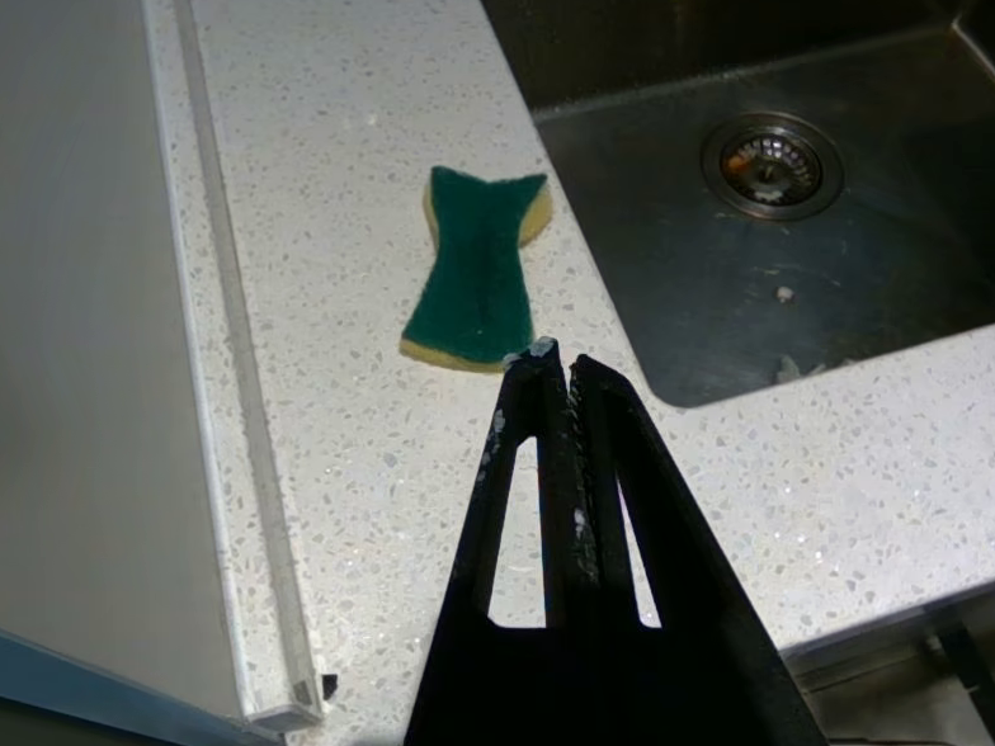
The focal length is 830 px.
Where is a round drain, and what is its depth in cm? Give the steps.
Pixel: (774, 174)
Edge pixels: (703, 166), (840, 166)
Size in pixels = 840 - 703 = 137 px
Physical size ~ 11.1 cm
Distance from the camera = focal length * physical size / size in pixels = 830 * 11.1 / 137 = 67.2 cm
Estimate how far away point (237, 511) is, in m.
0.30
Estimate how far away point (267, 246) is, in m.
0.37
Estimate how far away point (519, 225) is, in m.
0.37
